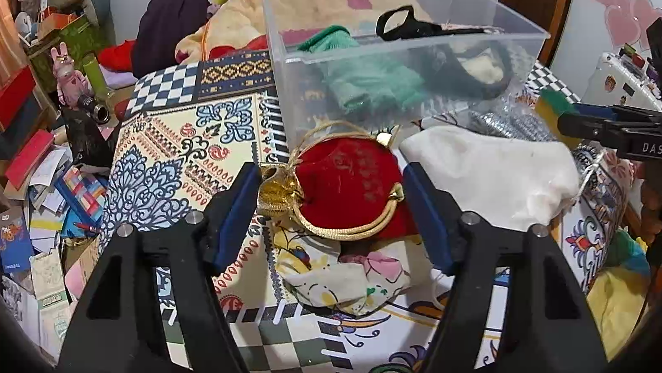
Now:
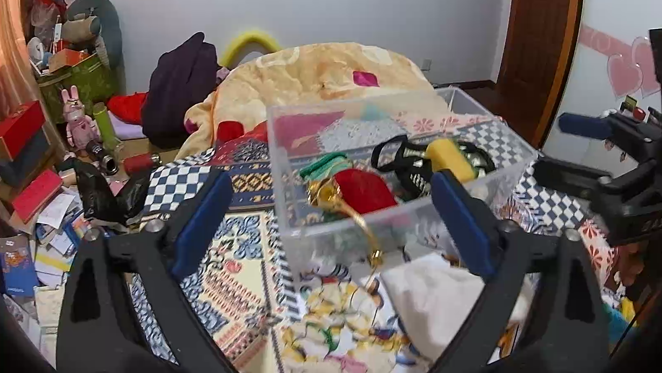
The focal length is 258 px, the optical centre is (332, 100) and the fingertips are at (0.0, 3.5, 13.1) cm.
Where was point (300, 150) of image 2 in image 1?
[297, 41]
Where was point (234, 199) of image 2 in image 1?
[223, 86]
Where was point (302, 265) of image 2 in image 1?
[301, 140]
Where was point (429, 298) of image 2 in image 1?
[465, 162]
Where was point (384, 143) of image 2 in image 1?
[390, 13]
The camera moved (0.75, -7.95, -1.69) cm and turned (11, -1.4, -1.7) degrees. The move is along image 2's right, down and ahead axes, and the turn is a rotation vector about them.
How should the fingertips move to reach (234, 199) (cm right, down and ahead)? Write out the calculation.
In image 1: (223, 86)
Lens distortion: too large to triangulate
Depth ≈ 25.3 cm
Right of the camera ≈ -10.8 cm
Down from the camera ≈ 10.8 cm
From the fingertips = (right, down, depth) - fingertips = (-10.8, 10.8, 25.3) - (0.0, 3.5, 13.1) = (-10.8, 7.3, 12.2) cm
If I closed now, would that point be between the fingertips? no
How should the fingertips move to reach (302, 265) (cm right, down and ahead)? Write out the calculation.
In image 1: (301, 140)
Lens distortion: too large to triangulate
Depth ≈ 17.3 cm
Right of the camera ≈ -2.4 cm
Down from the camera ≈ 13.0 cm
From the fingertips = (right, down, depth) - fingertips = (-2.4, 13.0, 17.3) - (0.0, 3.5, 13.1) = (-2.4, 9.5, 4.2) cm
If I closed now, would that point be between the fingertips? no
